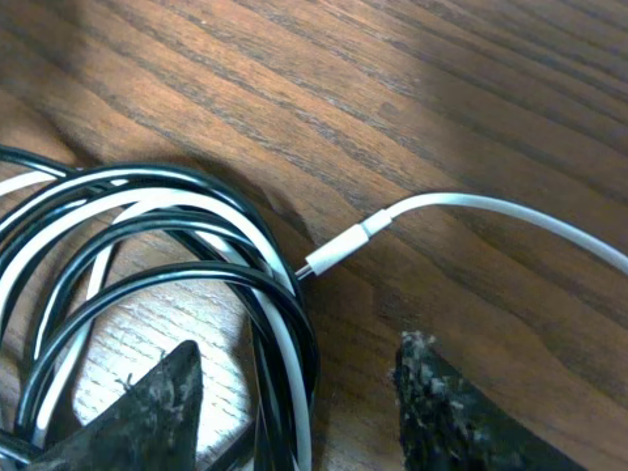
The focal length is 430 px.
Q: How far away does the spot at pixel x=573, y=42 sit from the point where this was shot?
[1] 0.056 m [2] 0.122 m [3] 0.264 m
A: 2
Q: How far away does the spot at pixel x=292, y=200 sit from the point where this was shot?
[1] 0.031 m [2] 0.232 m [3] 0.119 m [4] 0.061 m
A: 3
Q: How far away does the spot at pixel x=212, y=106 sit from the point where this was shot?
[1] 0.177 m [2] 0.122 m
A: 2
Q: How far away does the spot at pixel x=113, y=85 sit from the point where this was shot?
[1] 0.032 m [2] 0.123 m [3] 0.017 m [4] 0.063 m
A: 2
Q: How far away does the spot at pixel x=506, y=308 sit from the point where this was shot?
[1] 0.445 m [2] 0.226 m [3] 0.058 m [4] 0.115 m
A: 4
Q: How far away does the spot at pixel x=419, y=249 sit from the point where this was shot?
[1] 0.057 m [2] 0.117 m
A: 2
